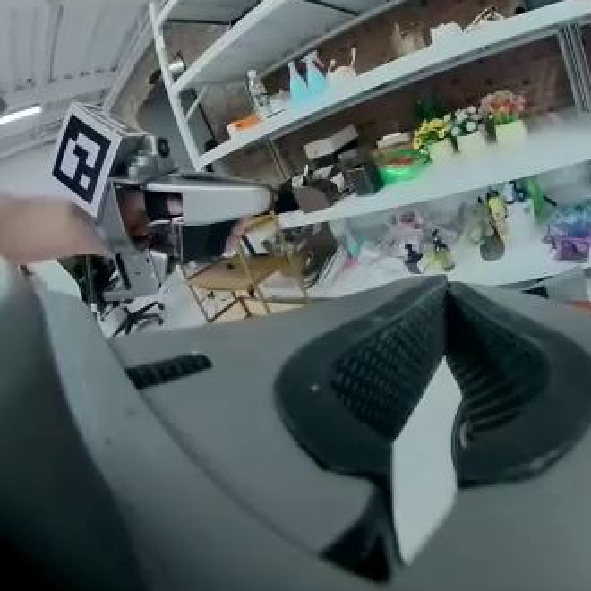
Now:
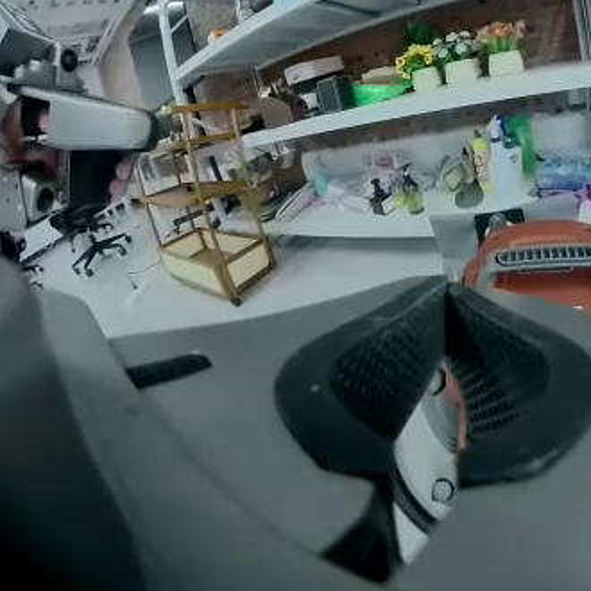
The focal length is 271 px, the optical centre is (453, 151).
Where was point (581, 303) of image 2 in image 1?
hidden
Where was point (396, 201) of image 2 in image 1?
[428, 259]
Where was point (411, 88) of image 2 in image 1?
[428, 160]
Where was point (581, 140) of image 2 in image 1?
[583, 174]
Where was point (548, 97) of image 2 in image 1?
hidden
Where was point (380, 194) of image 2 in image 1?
[414, 255]
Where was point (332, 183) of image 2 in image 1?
[364, 246]
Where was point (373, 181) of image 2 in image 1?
[406, 246]
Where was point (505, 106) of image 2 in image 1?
hidden
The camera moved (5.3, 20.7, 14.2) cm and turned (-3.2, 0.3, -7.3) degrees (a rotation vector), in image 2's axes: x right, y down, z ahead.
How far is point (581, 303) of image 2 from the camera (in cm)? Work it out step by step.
In image 1: hidden, so can't triangulate
Estimated depth ≈ 23.6 cm
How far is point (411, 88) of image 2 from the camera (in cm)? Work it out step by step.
In image 1: (428, 160)
Lens distortion: small
With the camera's turn undone = (428, 160) rotated by (3.2, -0.3, 7.3) degrees = (427, 142)
Parallax in y = 142 - 88 = 54 px
Pixels from centre = 142 - 151 = -9 px
Depth = (focal length × move down - pixels from centre × move ahead) / parallax = (271 × 20.7 - (-9) × 14.2) / 54 = (5609.7 - (-127.8)) / 54 = 5737.5 / 54 = 106.2 cm
